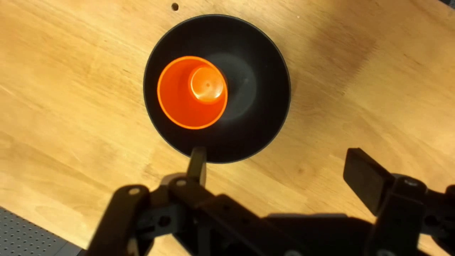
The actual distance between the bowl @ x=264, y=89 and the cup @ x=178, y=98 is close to 112 millimeters.
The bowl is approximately 170 millimeters in width.
